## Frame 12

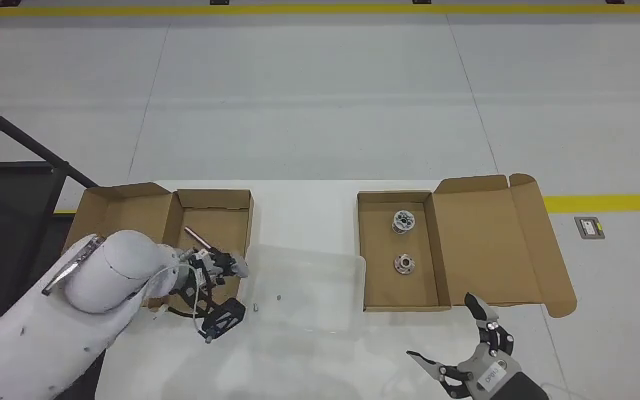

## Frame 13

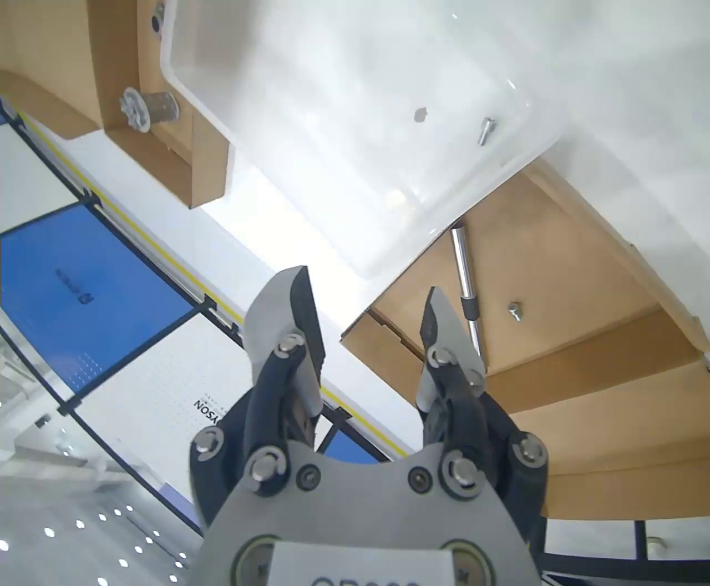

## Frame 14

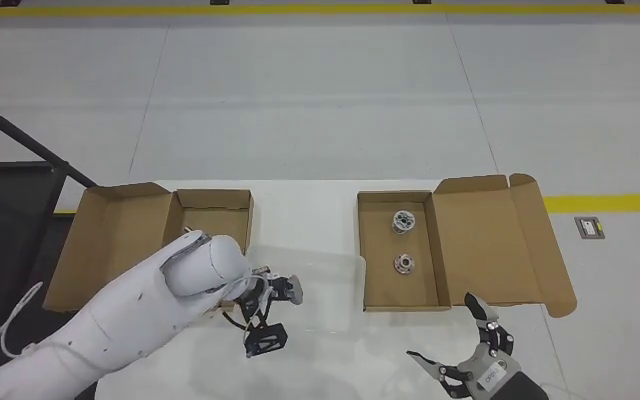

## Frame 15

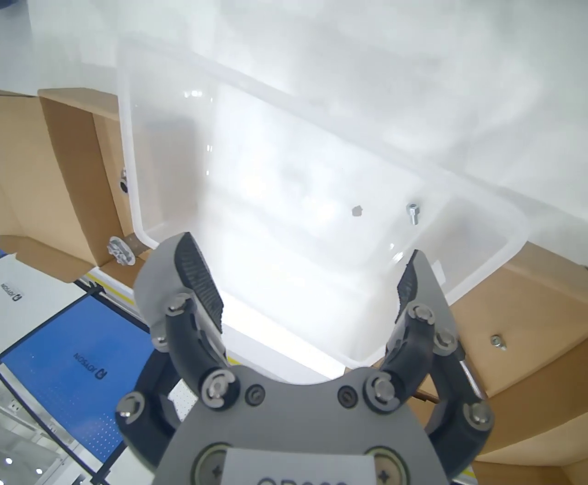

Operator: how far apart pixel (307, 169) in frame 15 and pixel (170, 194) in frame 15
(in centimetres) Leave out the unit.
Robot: 16.3
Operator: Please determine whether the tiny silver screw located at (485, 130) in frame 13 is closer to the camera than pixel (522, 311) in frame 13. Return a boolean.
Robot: true
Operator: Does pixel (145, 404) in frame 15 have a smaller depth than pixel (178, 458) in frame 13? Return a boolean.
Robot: true
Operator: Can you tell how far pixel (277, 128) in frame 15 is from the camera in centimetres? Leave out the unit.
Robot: 22.3
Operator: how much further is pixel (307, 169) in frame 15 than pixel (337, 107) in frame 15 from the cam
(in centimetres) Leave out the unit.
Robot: 3.7
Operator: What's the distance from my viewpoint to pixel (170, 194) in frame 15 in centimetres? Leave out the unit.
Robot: 25.6
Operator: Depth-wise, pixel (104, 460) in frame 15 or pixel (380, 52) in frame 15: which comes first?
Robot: pixel (380, 52) in frame 15
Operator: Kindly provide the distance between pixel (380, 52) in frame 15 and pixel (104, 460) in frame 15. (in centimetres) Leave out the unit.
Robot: 220.6
